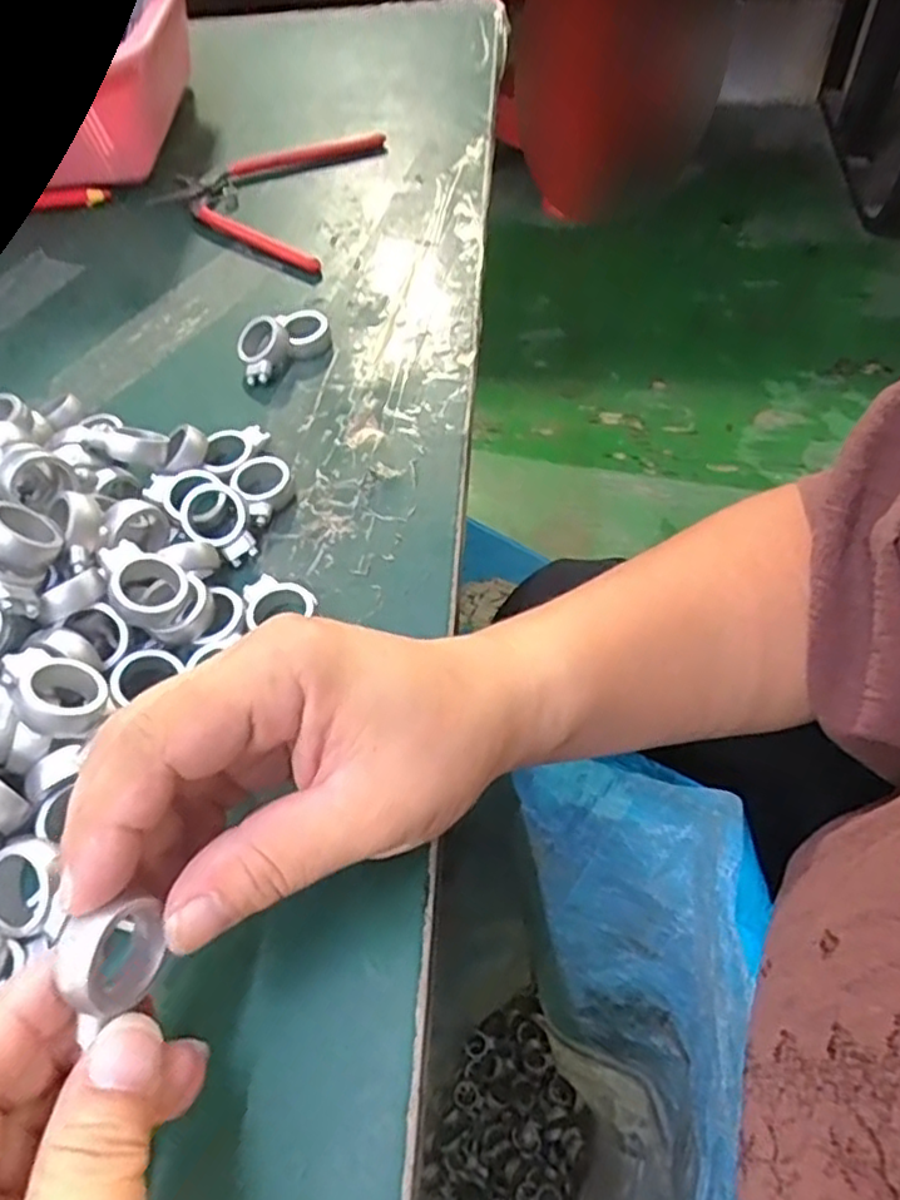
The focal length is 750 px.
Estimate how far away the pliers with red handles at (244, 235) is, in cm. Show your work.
Edge pixels: (155, 198), (319, 279)
Actual span ≈ 11.2 cm
Apparent span = sqrt((319 - 155)^2 + (279 - 198)^2) = 183 px
Distance = focal length * actual span / apparent span = 750 * 11.2 / 183 = 45.9 cm
